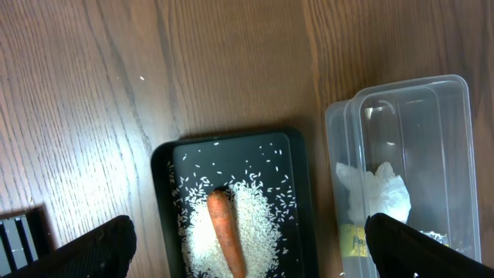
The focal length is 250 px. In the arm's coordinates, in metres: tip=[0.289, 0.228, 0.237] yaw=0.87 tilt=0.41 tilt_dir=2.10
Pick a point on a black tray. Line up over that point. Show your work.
Black tray: at (235, 154)
Going straight down, the gripper lands at: (221, 150)
Gap right in the image ≈ 0.019 m
Gap up in the image ≈ -0.005 m
Image right, in the arm's axes = (cos(yaw), sin(yaw)) = (cos(0.87), sin(0.87)) = (0.645, 0.764)
Image up, in the arm's axes = (-sin(yaw), cos(yaw)) = (-0.764, 0.645)
Move = gap right * image right + gap up * image up = 0.019 * (0.645, 0.764) + (-0.005) * (-0.764, 0.645) = (0.016, 0.011) m
Goal = tip + move = (0.289, 0.228) + (0.016, 0.011) = (0.305, 0.239) m
Distance to move = sqrt(0.016^2 + 0.011^2) = 0.019 m
Lined up to begin with (within 0.02 m)? 0.019 < 0.02, so yes
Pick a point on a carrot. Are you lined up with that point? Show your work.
Carrot: at (218, 205)
Going straight down, the gripper lands at: (221, 150)
Gap right in the image ≈ -0.005 m
Gap up in the image ≈ -0.067 m
Image right, in the arm's axes = (cos(yaw), sin(yaw)) = (cos(0.87), sin(0.87)) = (0.645, 0.764)
Image up, in the arm's axes = (-sin(yaw), cos(yaw)) = (-0.764, 0.645)
Move = gap right * image right + gap up * image up = -0.005 * (0.645, 0.764) + (-0.067) * (-0.764, 0.645) = (0.048, -0.047) m
Goal = tip + move = (0.289, 0.228) + (0.048, -0.047) = (0.337, 0.181) m
Distance to move = sqrt(0.048^2 + (-0.047)^2) = 0.067 m
Lined up (within 0.02 m)? 0.067 >= 0.02, so no
